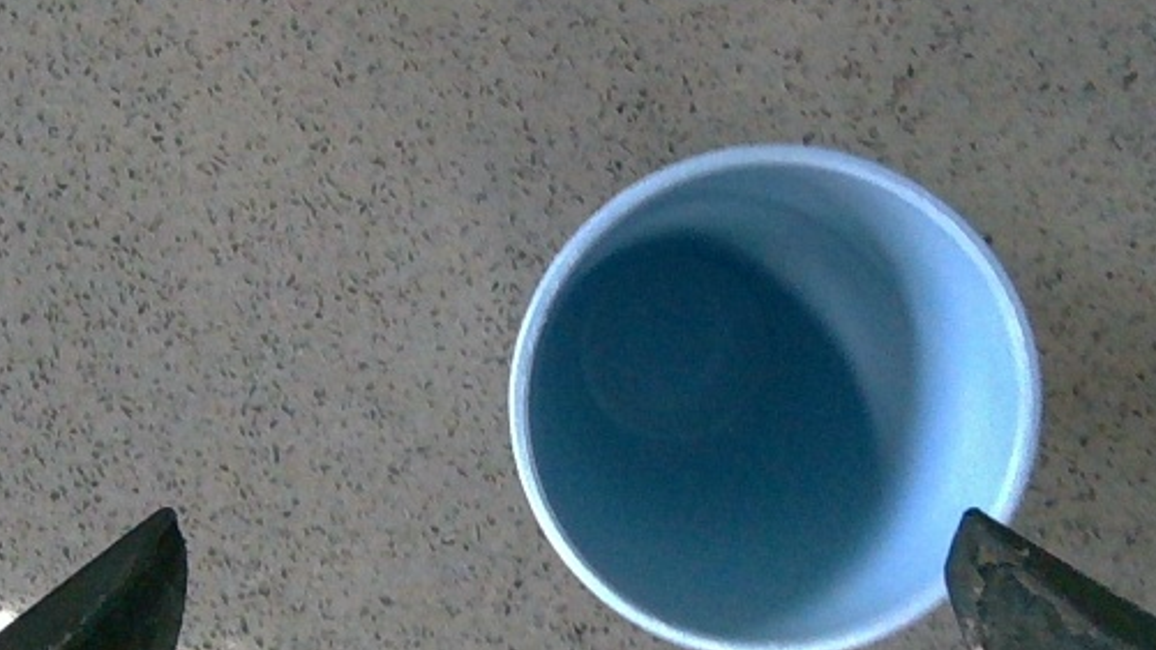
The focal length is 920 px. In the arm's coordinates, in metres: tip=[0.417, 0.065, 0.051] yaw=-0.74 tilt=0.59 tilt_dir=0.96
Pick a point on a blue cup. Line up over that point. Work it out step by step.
Blue cup: at (776, 369)
Where the gripper would land: (546, 507)
Error right in the image ≈ 0.061 m
Error up in the image ≈ 0.026 m
Image right, in the arm's axes = (cos(yaw), sin(yaw)) = (cos(-0.74), sin(-0.74)) = (0.738, -0.674)
Image up, in the arm's axes = (-sin(yaw), cos(yaw)) = (0.674, 0.738)
Move = error right × image right + error up × image up = 0.061 × (0.738, -0.674) + 0.026 × (0.674, 0.738) = (0.063, -0.022) m
New position = tip + move = (0.417, 0.065) + (0.063, -0.022) = (0.480, 0.043) m
Distance to move = √(0.063² + (-0.022)²) = 0.067 m
Already lined up (within 0.02 m)? 0.067 ≥ 0.02, so no
